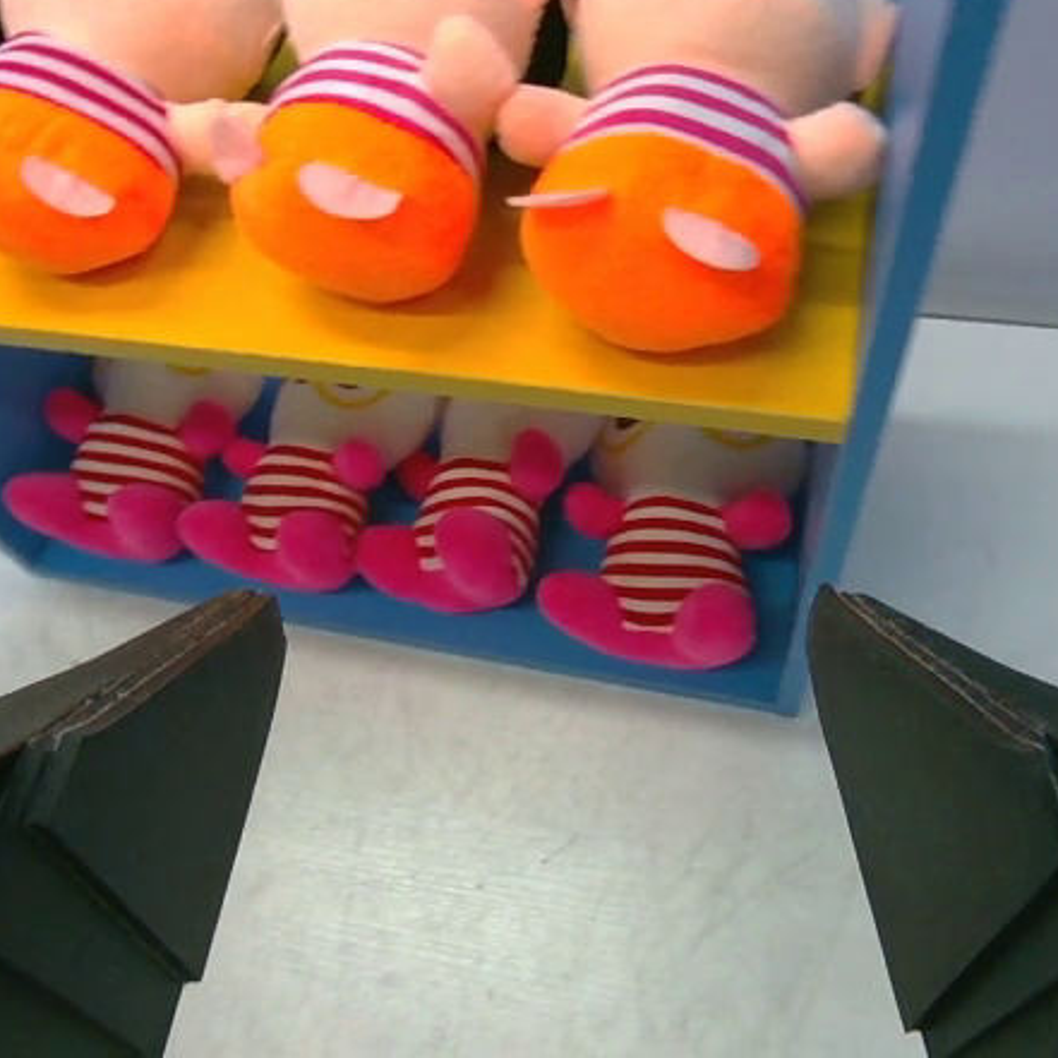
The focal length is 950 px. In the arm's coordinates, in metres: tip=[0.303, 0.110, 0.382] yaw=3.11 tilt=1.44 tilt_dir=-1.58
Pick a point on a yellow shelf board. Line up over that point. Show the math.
Yellow shelf board: pixel (205, 303)
Spot straight below the gripper: (646, 932)
Gap right in the picture ≈ -0.146 m
Gap up in the picture ≈ 0.188 m
Picture right, in the arm's axes = (cos(yaw), sin(yaw)) = (cos(3.11), sin(3.11)) = (-1.000, 0.032)
Picture up, in the arm's axes = (-sin(yaw), cos(yaw)) = (-0.032, -1.000)
Move = gap right * picture right + gap up * picture up = -0.146 * (-1.000, 0.032) + 0.188 * (-0.032, -1.000) = (0.140, -0.193) m
Target = tip + move = (0.303, 0.110) + (0.140, -0.193) = (0.443, -0.083) m
Length of the move = sqrt(0.140^2 + (-0.193)^2) = 0.238 m
Lined up before moving (within 0.02 m)? 0.238 >= 0.02, so no
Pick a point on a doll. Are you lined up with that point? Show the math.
Doll: pixel (413, 8)
Spot straight below the gripper: (646, 932)
Gap right in the picture ≈ -0.047 m
Gap up in the picture ≈ 0.237 m
Picture right, in the arm's axes = (cos(yaw), sin(yaw)) = (cos(3.11), sin(3.11)) = (-1.000, 0.032)
Picture up, in the arm's axes = (-sin(yaw), cos(yaw)) = (-0.032, -1.000)
Move = gap right * picture right + gap up * picture up = -0.047 * (-1.000, 0.032) + 0.237 * (-0.032, -1.000) = (0.039, -0.239) m
Target = tip + move = (0.303, 0.110) + (0.039, -0.239) = (0.342, -0.129) m
Length of the move = sqrt(0.039^2 + (-0.239)^2) = 0.242 m
Lined up (within 0.02 m)? 0.242 >= 0.02, so no
